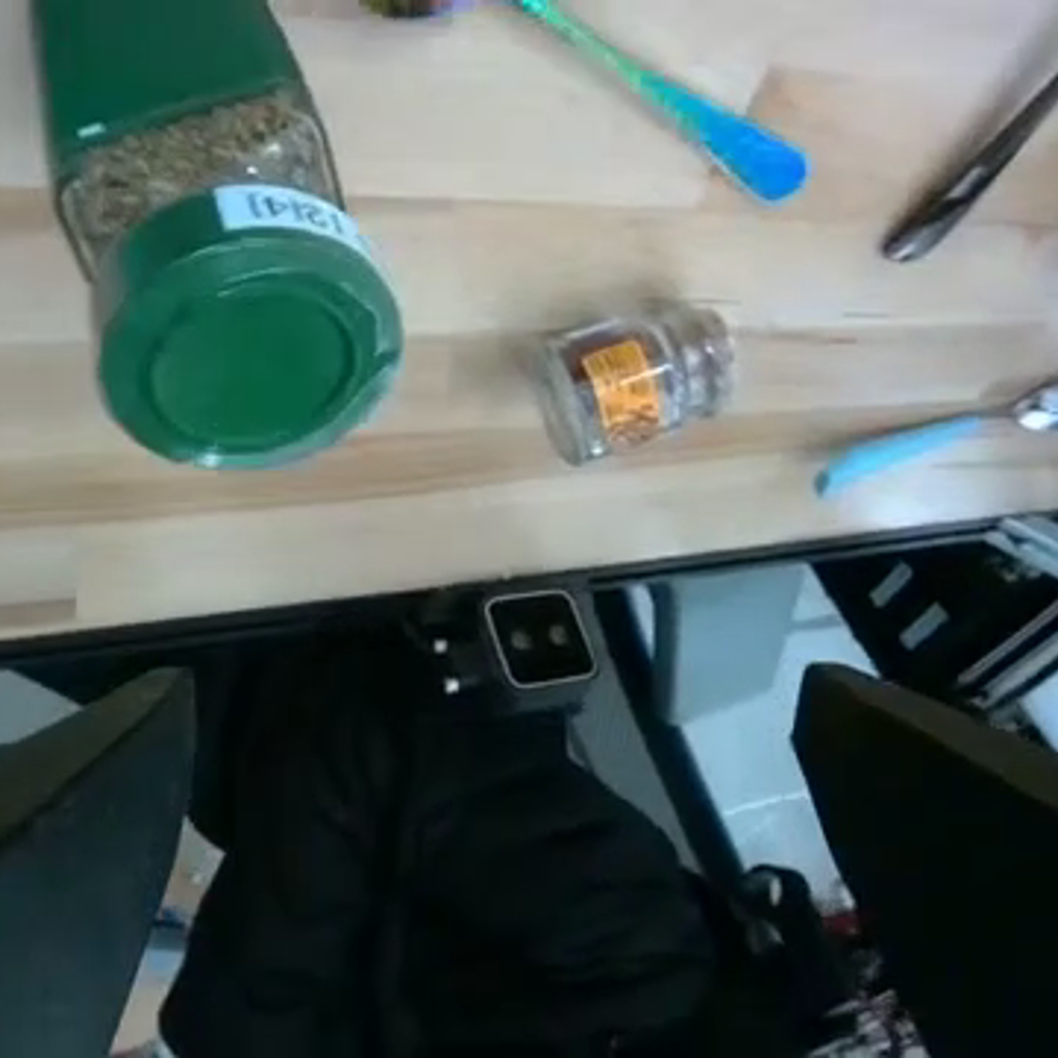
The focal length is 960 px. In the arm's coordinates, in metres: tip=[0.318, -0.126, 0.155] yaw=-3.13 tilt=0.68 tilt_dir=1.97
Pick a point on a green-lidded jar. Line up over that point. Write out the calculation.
Green-lidded jar: pixel (245, 307)
Going straight down, the gripper lands at: (366, 353)
Gap right in the picture: about -0.016 m
Gap up in the picture: about 0.013 m
Picture right, in the arm's axes = (cos(yaw), sin(yaw)) = (cos(-3.13), sin(-3.13)) = (-1.000, -0.012)
Picture up, in the arm's axes = (-sin(yaw), cos(yaw)) = (0.012, -1.000)
Move = gap right * picture right + gap up * picture up = -0.016 * (-1.000, -0.012) + 0.013 * (0.012, -1.000) = (0.016, -0.013) m
New position = tip + move = (0.318, -0.126) + (0.016, -0.013) = (0.334, -0.139) m
Distance to move = sqrt(0.016^2 + (-0.013)^2) = 0.021 m
Lined up before the move (within 0.02 m)? 0.021 >= 0.02, so no
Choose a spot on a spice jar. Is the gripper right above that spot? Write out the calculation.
Spice jar: pixel (636, 368)
Going straight down, the gripper lands at: (366, 353)
Gap right in the picture: about 0.100 m
Gap up in the picture: about -0.107 m
Picture right, in the arm's axes = (cos(yaw), sin(yaw)) = (cos(-3.13), sin(-3.13)) = (-1.000, -0.012)
Picture up, in the arm's axes = (-sin(yaw), cos(yaw)) = (0.012, -1.000)
Move = gap right * picture right + gap up * picture up = 0.100 * (-1.000, -0.012) + (-0.107) * (0.012, -1.000) = (-0.101, 0.106) m
New position = tip + move = (0.318, -0.126) + (-0.101, 0.106) = (0.217, -0.020) m
Distance to move = sqrt((-0.101)^2 + 0.106^2) = 0.146 m
Lined up (within 0.02 m)? 0.146 >= 0.02, so no
